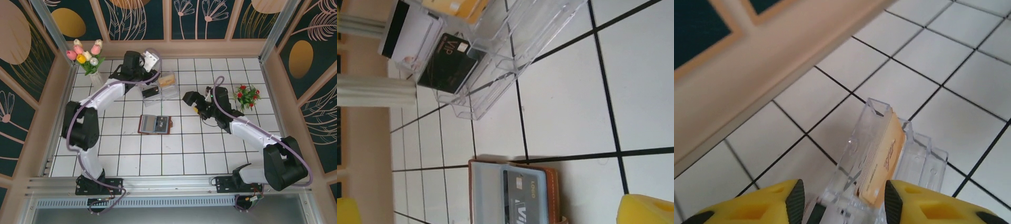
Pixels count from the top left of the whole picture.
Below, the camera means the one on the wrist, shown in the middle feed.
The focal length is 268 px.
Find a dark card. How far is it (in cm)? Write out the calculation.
Pixel: (452, 64)
Edge pixels: (431, 56), (468, 75)
Size in the image = sqrt((468 - 431)^2 + (75 - 56)^2) = 42 px
Physical size ≈ 4.8 cm
Depth = focal length * physical size / size in the image = 268 * 4.8 / 42 = 30.6 cm
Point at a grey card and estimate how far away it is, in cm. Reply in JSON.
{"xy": [526, 206], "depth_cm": 25.5}
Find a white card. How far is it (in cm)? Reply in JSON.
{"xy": [411, 36], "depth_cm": 30.9}
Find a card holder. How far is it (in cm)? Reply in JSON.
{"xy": [554, 194], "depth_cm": 23.2}
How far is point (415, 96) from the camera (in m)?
0.55
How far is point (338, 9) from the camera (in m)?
0.71
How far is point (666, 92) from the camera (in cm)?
17.3
